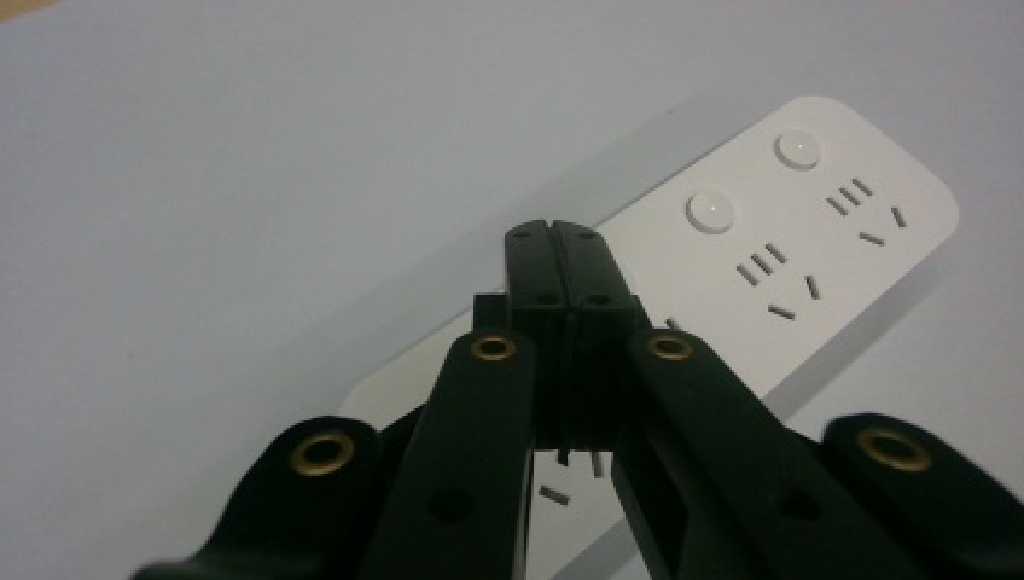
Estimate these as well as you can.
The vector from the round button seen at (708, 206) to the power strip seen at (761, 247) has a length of 0.020 m.
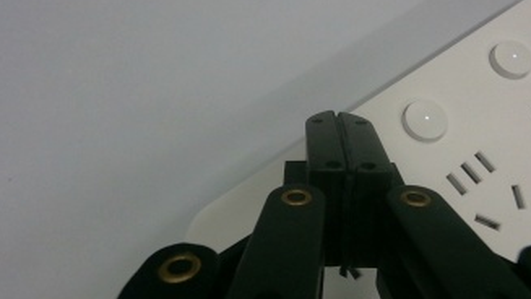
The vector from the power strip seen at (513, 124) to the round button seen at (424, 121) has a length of 0.031 m.
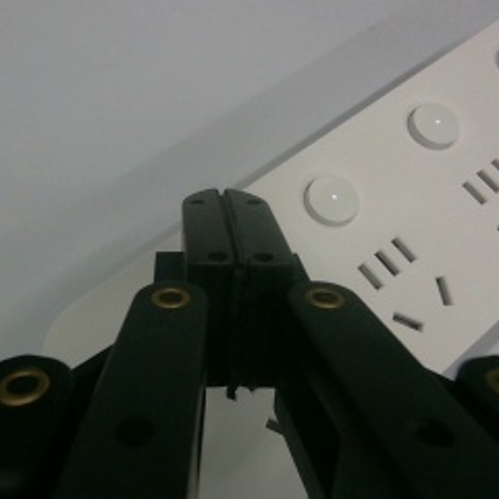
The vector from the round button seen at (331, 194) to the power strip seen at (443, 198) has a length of 0.033 m.
